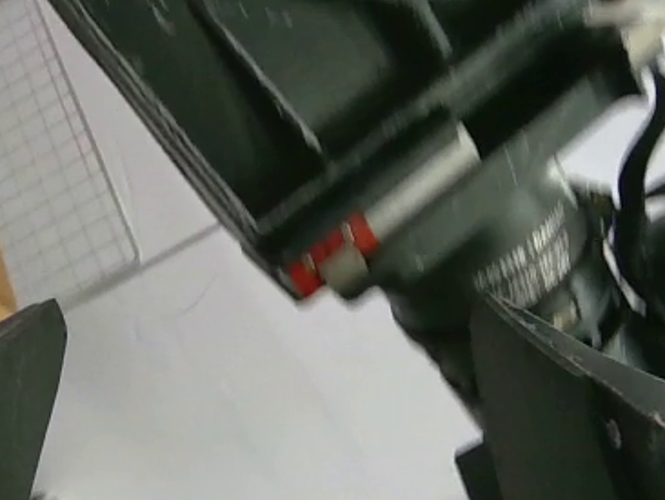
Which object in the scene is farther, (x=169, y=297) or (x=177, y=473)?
(x=177, y=473)

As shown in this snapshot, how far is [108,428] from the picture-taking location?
67.9 cm

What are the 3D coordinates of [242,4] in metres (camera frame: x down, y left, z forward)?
(-0.053, 0.019, 0.151)

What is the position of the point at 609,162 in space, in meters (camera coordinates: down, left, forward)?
(-0.075, -0.236, 0.626)

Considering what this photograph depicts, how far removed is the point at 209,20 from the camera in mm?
148

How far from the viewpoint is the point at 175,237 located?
0.601 metres

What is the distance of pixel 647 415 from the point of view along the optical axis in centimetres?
8.9

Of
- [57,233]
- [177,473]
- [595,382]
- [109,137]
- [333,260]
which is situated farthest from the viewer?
[177,473]

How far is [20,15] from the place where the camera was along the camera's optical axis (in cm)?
38.7

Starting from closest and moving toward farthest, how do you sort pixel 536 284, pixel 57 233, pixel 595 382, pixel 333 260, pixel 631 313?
pixel 595 382 → pixel 333 260 → pixel 536 284 → pixel 631 313 → pixel 57 233

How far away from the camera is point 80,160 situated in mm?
358

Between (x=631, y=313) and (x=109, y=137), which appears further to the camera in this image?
(x=109, y=137)

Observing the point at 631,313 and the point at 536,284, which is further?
the point at 631,313

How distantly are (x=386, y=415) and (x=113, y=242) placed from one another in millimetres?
446

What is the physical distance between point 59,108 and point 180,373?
1.160 ft

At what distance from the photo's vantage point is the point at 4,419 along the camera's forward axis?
11.3 centimetres

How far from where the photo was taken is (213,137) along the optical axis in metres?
0.152

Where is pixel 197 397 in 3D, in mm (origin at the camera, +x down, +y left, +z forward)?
(141, 131, 680)

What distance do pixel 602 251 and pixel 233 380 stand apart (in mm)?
529

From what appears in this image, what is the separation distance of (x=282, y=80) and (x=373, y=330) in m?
0.533

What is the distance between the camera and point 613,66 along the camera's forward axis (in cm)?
15.8

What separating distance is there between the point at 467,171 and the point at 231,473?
63.9cm
